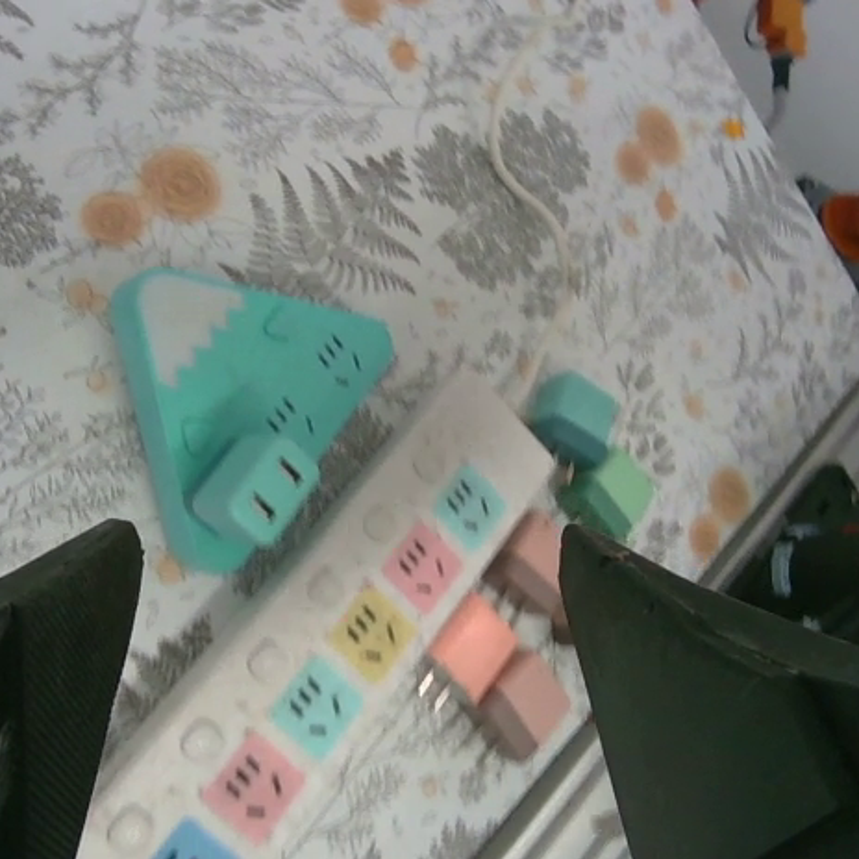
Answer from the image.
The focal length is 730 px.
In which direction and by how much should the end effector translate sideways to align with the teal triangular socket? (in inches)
1.8 inches left
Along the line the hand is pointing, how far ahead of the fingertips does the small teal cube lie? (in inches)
3.3 inches
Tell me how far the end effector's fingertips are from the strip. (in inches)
8.0 inches
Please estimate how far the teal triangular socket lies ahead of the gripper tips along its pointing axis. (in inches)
6.0 inches
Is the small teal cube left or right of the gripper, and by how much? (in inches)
1.3 inches left
